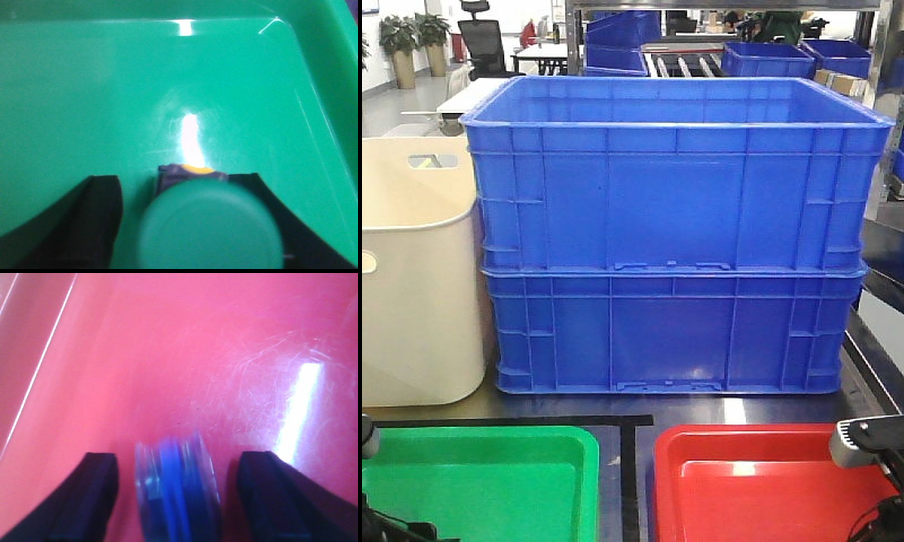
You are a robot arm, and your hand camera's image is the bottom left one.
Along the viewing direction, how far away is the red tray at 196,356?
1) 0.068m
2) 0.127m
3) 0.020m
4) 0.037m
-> 2)
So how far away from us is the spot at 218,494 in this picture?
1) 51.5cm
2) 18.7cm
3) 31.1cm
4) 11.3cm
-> 4)
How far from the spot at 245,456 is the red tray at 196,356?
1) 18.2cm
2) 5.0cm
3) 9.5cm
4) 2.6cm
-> 2)
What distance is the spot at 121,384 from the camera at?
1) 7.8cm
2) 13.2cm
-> 2)
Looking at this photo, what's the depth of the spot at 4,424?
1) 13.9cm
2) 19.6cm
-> 1)
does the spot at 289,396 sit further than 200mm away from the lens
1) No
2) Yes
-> 1)
